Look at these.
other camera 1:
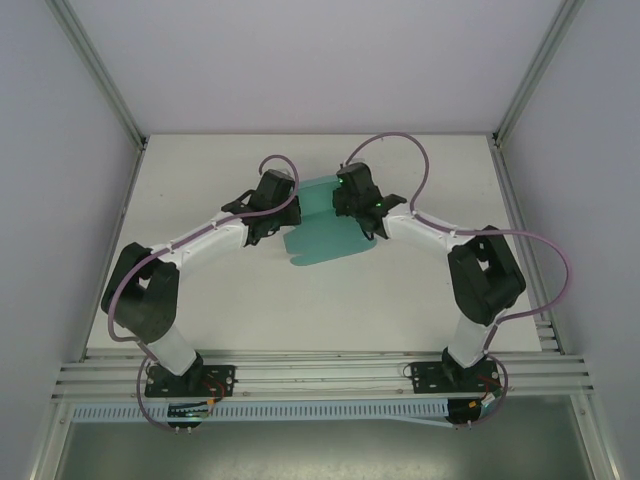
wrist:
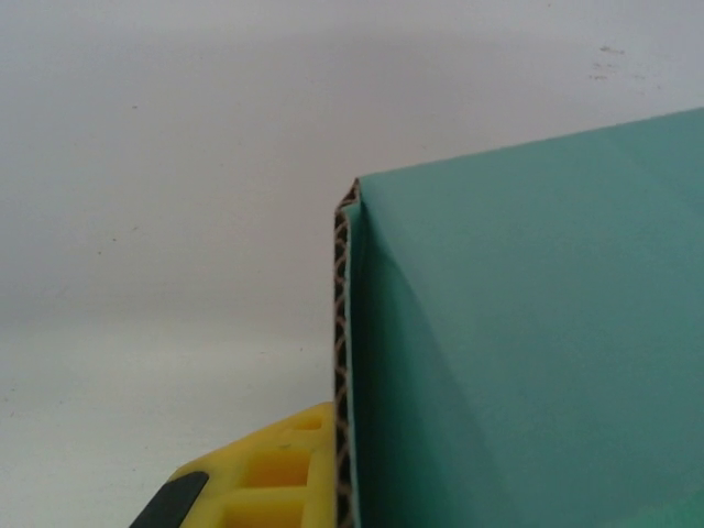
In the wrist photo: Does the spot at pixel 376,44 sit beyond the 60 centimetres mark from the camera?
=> No
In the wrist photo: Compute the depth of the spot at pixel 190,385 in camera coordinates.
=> Approximately 19.5 centimetres
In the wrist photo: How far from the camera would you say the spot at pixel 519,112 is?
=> Approximately 28.5 centimetres
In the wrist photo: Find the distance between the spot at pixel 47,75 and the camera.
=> Approximately 21.5 centimetres
